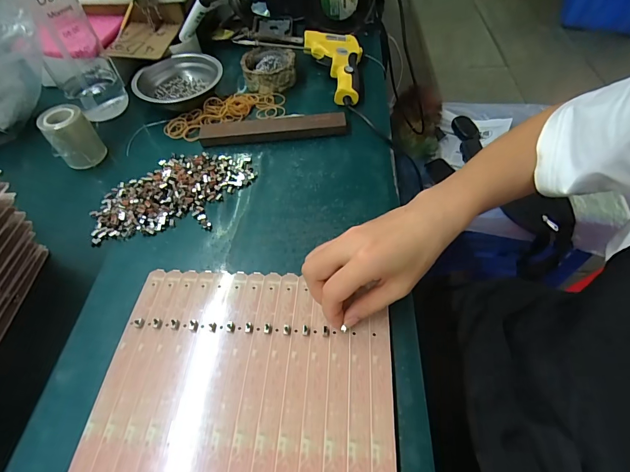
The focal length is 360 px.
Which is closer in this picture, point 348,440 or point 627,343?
point 627,343

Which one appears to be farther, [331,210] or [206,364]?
[331,210]

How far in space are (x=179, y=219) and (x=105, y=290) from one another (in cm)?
10.5

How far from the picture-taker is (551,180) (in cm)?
31.9

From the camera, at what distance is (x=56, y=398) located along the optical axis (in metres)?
0.307

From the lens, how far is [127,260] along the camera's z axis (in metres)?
0.388

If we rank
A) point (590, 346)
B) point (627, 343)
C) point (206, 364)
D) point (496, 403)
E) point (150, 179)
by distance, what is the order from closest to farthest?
point (627, 343) < point (590, 346) < point (206, 364) < point (496, 403) < point (150, 179)

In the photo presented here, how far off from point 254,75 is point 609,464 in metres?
0.558

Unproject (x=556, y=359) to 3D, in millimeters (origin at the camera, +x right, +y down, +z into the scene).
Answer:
(187, 96, 275)

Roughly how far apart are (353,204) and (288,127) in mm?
152

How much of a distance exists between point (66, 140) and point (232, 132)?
0.204m

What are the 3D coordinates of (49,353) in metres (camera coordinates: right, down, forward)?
(-0.364, 0.161, 0.488)

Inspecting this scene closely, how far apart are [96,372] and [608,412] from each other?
0.386m

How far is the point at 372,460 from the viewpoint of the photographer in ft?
0.837

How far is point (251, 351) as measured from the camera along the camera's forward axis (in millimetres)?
308

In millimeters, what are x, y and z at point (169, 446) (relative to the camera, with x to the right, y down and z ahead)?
(-110, 159, 269)

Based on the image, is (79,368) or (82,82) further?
(82,82)

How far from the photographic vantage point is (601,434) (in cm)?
21.5

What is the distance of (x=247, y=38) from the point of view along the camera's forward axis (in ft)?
1.828

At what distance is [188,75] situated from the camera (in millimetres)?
576

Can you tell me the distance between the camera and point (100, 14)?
601mm

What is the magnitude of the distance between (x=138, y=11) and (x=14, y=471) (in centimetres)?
63.4

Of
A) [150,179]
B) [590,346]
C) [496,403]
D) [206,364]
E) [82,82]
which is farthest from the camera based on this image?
[82,82]
